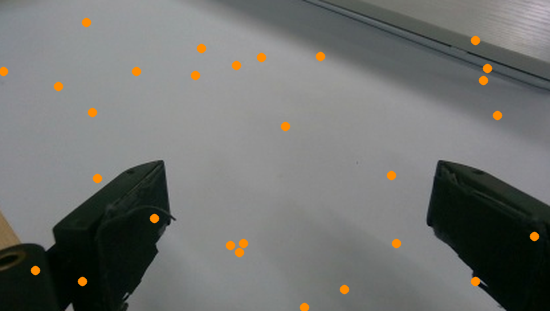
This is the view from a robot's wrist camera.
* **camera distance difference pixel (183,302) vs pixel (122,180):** 5.0 cm
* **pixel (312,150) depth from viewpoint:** 16.1 cm
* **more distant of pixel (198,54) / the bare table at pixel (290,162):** Pixel (198,54)
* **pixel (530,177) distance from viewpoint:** 14.3 cm
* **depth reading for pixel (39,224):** 15.0 cm
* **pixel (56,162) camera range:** 17.1 cm
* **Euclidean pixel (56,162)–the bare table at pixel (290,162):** 14.1 cm
